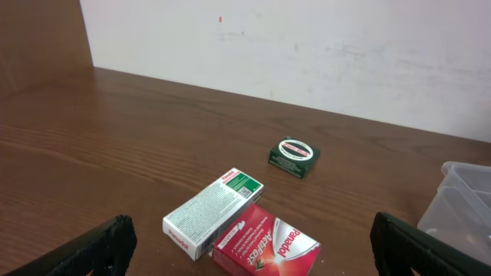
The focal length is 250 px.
1. Camera view: the dark green box seen at 294,156 left or right of the gripper? Answer in JSON.
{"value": "right"}
2. What is the depth gap between the gripper fingertips and the dark green box seen at 294,156, along the approach direction only (cm)? Answer in JSON.
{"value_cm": 26.1}
